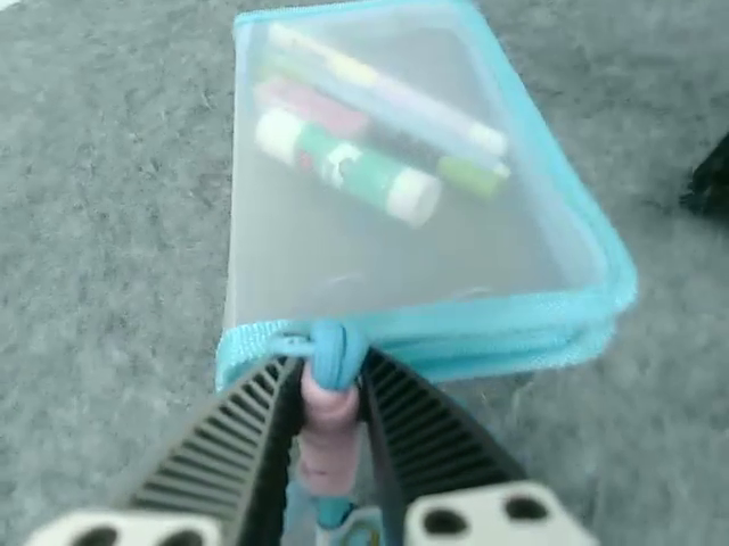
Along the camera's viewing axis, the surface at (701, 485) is 16.0 cm out.
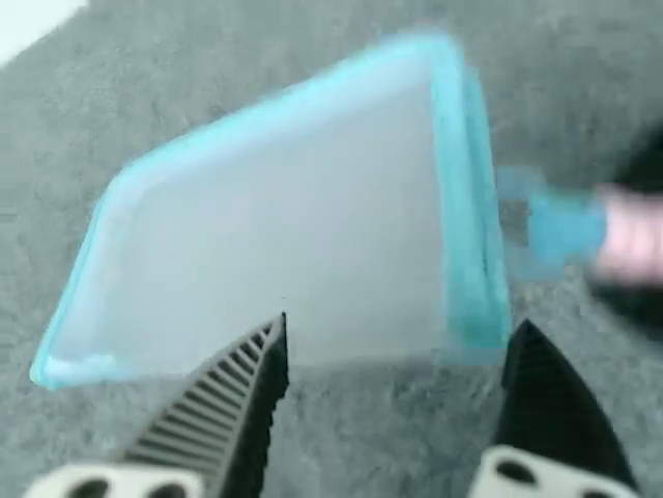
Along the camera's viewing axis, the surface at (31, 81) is 31.7 cm out.
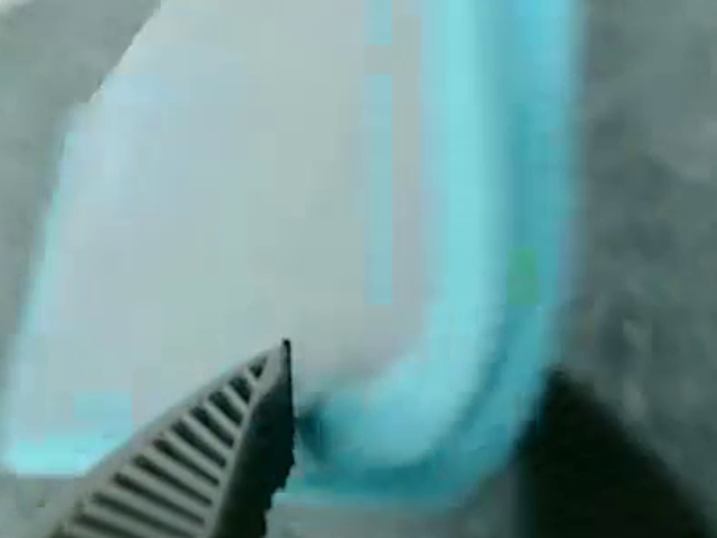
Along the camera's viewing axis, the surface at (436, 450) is 10.6 cm out.
